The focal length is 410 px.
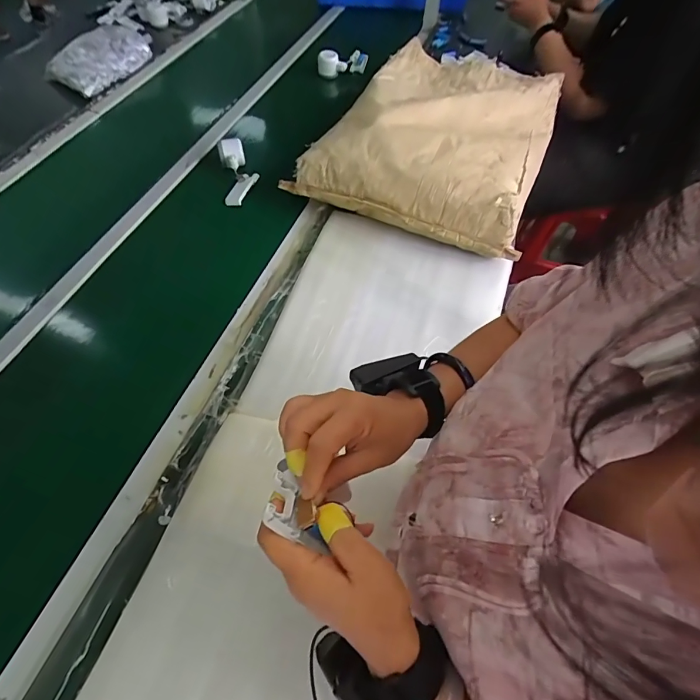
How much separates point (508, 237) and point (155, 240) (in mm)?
831

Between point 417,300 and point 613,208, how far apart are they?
113.3 centimetres

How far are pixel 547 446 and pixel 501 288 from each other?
58.5 centimetres

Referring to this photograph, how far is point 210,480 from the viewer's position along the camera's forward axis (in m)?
0.567

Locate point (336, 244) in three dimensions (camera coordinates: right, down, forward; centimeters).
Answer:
(-2.8, -21.2, 82.0)

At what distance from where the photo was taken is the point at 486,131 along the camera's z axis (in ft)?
2.913

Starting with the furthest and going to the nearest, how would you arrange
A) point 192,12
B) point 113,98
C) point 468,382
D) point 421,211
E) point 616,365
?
1. point 192,12
2. point 113,98
3. point 421,211
4. point 468,382
5. point 616,365

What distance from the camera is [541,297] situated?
15.93 inches

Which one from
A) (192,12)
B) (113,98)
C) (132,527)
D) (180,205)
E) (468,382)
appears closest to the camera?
(468,382)

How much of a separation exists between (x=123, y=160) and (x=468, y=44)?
1224 millimetres

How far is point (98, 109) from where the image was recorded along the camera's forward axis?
42.36 inches

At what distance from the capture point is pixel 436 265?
81.3 centimetres

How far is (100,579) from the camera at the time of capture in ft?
1.685

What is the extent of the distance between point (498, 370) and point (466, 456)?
70 mm

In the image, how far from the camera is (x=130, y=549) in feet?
1.745

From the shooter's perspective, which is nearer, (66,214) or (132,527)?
(132,527)

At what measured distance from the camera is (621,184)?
4.492ft

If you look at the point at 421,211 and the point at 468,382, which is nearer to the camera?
the point at 468,382

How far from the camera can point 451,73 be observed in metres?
1.130

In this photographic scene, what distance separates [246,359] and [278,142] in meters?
1.367

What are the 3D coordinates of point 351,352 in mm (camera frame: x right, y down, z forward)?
(3, 4, 728)

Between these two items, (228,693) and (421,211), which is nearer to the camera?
(228,693)

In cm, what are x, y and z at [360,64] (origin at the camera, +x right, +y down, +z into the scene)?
(3.1, -85.7, 122.1)
